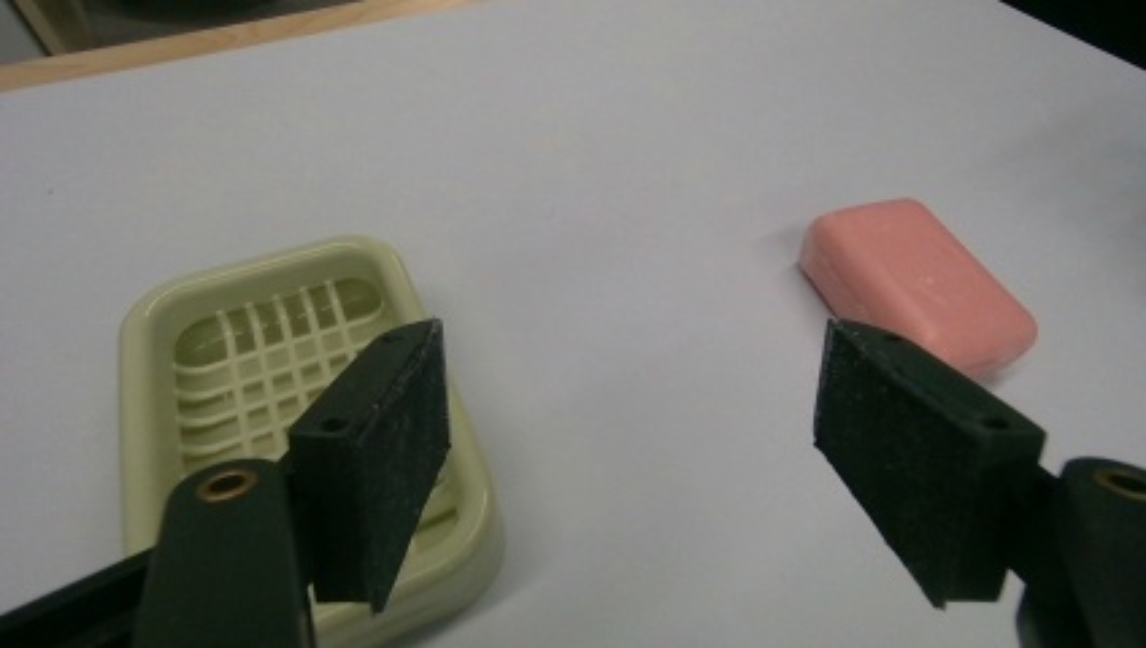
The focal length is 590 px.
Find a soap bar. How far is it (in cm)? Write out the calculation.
Position in the image: (923, 284)
Edge pixels: (830, 211), (993, 373)
Apparent size = √((993 - 830)² + (373 - 211)²) = 230 px
Physical size ≈ 8.1 cm
Depth = focal length · physical size / apparent size = 590 · 8.1 / 230 = 20.8 cm
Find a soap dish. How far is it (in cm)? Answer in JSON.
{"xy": [255, 365], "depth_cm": 18.7}
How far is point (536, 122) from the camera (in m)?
0.302
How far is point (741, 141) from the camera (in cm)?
30.3
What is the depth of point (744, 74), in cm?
34.5
